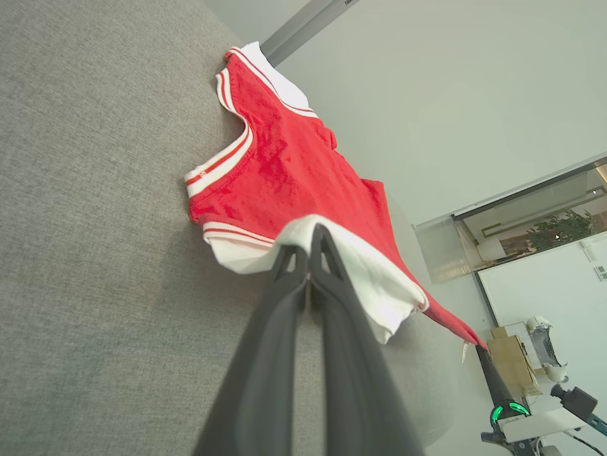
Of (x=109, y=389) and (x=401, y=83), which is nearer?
(x=109, y=389)

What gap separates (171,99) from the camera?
245mm

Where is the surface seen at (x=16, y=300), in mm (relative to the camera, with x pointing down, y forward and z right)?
(33, 134, -130)

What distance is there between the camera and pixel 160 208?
8.02 inches

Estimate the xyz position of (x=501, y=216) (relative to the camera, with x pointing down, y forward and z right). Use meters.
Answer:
(-0.152, 4.039, 2.576)

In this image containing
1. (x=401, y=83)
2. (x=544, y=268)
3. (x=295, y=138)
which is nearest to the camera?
(x=295, y=138)

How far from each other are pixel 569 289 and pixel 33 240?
410.2 centimetres

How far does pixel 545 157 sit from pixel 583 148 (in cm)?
12.2

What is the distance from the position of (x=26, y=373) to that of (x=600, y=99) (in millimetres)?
1307

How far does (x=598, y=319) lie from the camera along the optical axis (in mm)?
2861

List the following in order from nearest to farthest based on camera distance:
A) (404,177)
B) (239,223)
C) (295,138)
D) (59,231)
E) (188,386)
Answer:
(59,231) → (188,386) → (239,223) → (295,138) → (404,177)

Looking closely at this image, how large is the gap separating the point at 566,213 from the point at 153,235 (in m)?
4.724

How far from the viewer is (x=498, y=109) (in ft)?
2.880

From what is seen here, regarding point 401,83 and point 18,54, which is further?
point 401,83

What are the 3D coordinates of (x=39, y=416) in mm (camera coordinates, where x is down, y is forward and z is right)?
(84, 132, -118)

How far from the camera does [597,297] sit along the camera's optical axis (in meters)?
2.927

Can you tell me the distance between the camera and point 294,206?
0.906ft

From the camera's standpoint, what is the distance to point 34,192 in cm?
15.0

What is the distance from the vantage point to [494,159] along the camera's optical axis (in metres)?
1.048

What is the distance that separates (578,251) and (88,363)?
420.4 centimetres

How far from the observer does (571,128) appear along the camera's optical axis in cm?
95.2

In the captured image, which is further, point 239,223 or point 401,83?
point 401,83

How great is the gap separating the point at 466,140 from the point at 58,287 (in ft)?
3.561
